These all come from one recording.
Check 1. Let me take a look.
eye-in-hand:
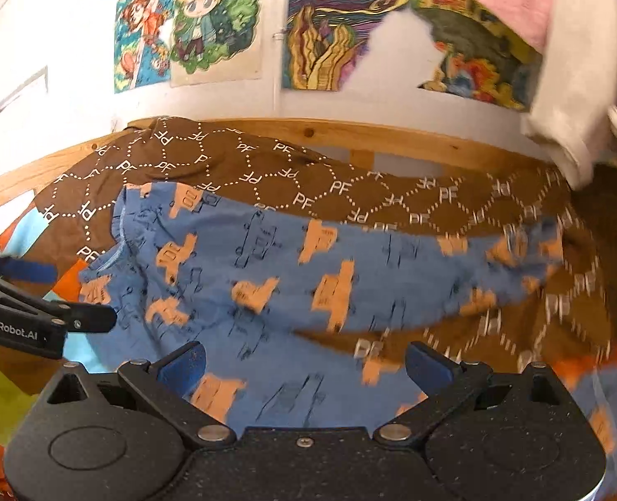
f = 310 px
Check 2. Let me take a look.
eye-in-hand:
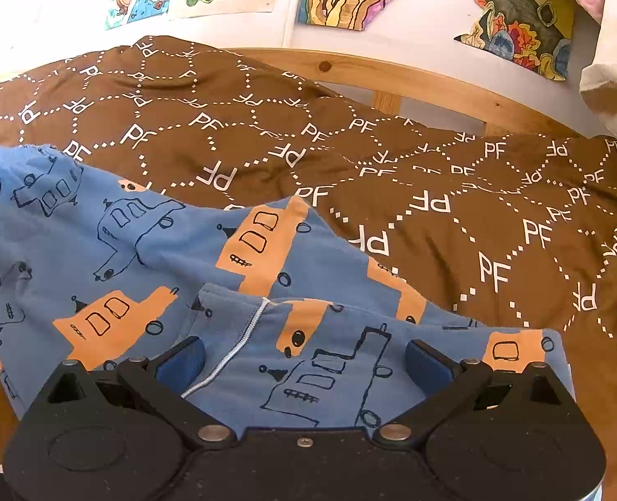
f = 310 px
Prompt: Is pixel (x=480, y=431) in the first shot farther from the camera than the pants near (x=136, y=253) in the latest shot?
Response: No.

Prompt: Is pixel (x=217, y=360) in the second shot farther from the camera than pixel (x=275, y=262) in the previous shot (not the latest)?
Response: No.

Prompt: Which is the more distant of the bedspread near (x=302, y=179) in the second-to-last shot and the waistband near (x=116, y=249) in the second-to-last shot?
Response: The bedspread.

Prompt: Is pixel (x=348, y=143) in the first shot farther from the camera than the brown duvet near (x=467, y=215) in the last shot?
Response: Yes.

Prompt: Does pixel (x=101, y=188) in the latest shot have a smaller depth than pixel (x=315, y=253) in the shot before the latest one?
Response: Yes.

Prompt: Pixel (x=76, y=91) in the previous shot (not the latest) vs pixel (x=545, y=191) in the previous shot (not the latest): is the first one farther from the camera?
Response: Yes.

